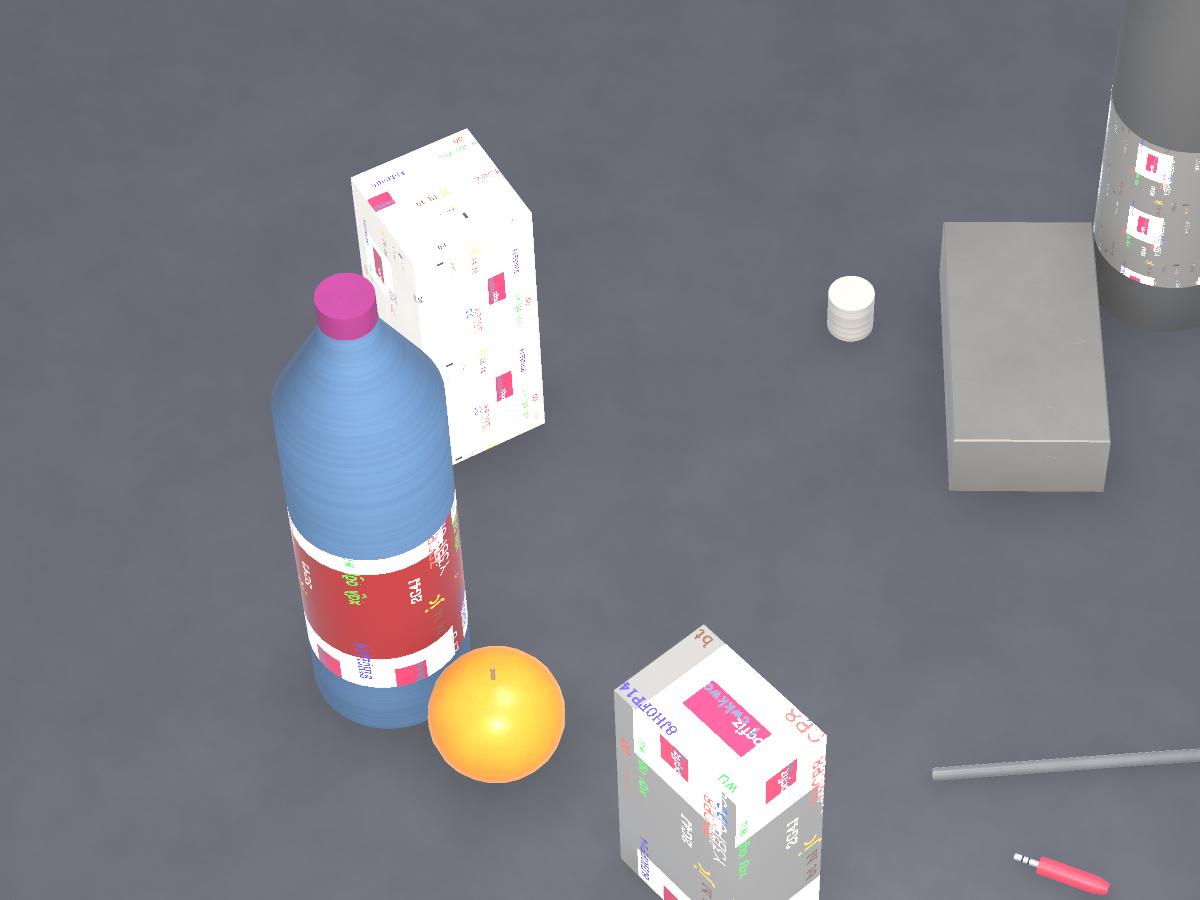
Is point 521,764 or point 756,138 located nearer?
point 521,764

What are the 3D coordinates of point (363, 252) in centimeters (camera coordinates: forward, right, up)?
(188.1, -13.3, 11.1)

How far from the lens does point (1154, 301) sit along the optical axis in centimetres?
197.4

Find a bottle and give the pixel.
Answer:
(371, 509)

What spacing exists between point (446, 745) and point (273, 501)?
230 mm

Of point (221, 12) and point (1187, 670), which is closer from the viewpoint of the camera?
point (1187, 670)

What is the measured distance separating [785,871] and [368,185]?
444 mm

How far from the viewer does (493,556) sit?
1.903 m

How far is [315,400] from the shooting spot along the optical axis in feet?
5.385

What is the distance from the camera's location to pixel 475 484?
1.936m

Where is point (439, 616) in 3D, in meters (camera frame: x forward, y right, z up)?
(1.773, -0.085, -0.089)

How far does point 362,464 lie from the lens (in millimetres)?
1649

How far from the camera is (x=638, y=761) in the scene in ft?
5.505

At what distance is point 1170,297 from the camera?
1969 millimetres

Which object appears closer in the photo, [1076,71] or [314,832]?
[314,832]

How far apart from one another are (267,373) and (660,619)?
0.297 m

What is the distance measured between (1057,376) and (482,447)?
0.336 meters

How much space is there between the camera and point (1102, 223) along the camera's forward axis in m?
1.965
